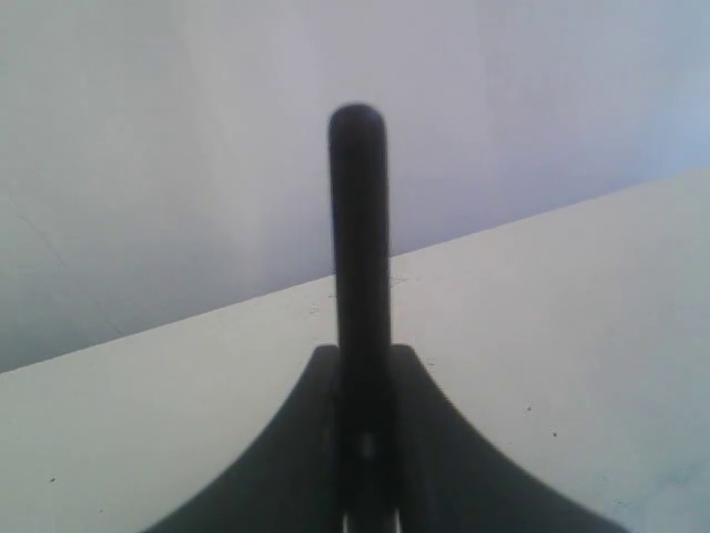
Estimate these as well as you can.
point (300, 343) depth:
44.6 cm.
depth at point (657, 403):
33.2 cm.
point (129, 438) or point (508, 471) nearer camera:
Point (508, 471).
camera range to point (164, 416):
42.0 cm.
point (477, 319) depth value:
41.9 cm.
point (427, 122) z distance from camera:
51.4 cm.
